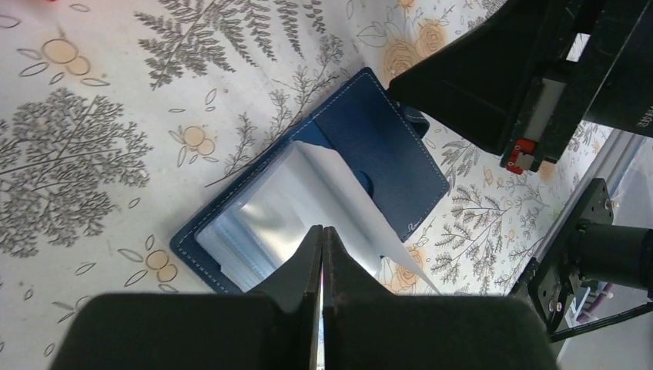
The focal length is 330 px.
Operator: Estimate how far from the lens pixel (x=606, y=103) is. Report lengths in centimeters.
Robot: 12.9
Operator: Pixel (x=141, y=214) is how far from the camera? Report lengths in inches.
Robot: 5.9
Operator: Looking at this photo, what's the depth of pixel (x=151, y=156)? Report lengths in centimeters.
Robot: 15.2
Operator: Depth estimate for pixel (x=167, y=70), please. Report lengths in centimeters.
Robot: 15.4
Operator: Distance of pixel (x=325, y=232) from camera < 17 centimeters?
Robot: yes
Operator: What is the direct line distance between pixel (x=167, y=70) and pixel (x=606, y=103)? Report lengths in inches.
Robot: 7.4
